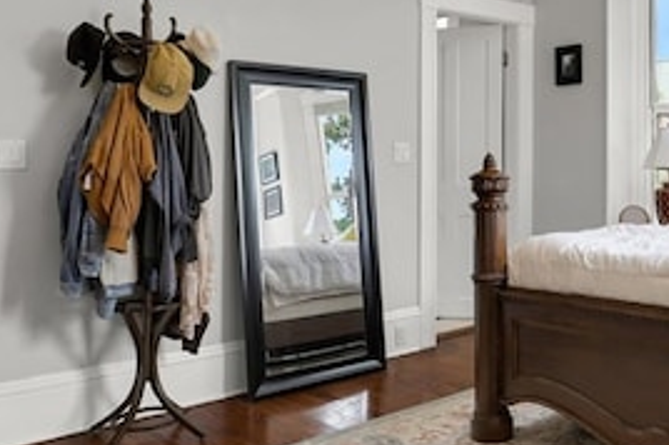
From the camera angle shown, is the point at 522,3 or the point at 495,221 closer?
the point at 495,221

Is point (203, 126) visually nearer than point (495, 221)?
No

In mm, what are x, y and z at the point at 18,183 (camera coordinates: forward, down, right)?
(3481, -169, -1233)

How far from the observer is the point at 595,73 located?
469cm

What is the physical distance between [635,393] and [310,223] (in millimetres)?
2116

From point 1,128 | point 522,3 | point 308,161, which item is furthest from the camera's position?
point 522,3

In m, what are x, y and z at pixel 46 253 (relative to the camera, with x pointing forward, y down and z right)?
(3.55, 0.12, -1.15)

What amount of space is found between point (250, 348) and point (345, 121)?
1.31 meters

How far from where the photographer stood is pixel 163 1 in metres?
3.73

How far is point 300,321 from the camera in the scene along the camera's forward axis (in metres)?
4.14

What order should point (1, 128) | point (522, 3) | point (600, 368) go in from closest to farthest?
point (600, 368) < point (1, 128) < point (522, 3)

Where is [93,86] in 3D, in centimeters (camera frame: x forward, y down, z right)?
(358, -59, -99)

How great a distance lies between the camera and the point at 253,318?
397 cm

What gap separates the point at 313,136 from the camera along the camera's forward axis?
4.23 metres

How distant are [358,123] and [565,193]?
1.54 m

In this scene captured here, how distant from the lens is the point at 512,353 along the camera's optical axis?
299cm

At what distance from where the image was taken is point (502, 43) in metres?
5.12

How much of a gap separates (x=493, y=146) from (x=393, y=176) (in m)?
1.01

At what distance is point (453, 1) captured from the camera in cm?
472

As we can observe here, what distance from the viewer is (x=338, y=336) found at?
168 inches

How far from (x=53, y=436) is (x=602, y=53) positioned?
356cm

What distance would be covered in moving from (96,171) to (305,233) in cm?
122
